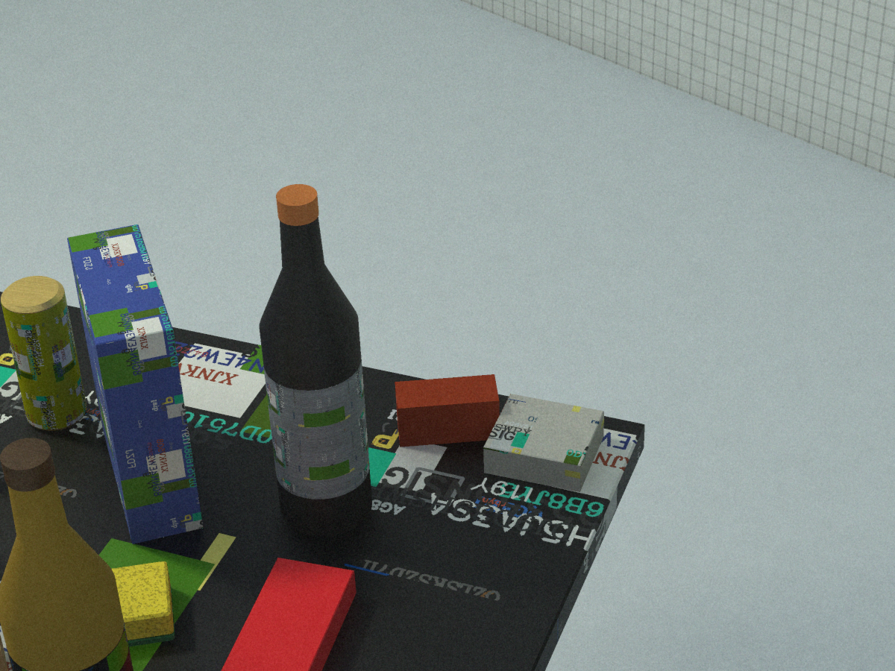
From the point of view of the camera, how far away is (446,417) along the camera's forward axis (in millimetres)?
1529

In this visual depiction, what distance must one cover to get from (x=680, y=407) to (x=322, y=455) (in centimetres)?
169.8

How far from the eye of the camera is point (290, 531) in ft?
4.80

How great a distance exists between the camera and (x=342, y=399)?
138.4 centimetres

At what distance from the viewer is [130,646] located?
1363 mm

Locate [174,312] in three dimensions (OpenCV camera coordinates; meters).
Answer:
(-0.500, -0.043, 3.303)

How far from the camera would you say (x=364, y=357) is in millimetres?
3173

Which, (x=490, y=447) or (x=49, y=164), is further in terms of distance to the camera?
(x=49, y=164)

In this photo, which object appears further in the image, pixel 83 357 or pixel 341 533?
pixel 83 357

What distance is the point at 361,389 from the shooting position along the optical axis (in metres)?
1.40

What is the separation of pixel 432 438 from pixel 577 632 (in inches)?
45.31

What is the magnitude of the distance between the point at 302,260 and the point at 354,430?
0.523 feet

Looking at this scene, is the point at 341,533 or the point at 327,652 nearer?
the point at 327,652

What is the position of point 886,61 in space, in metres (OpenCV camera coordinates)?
(0.848, -0.530, 3.480)

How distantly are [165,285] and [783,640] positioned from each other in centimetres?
138.2

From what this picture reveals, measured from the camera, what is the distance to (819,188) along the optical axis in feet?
11.73

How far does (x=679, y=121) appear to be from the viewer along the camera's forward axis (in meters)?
3.80

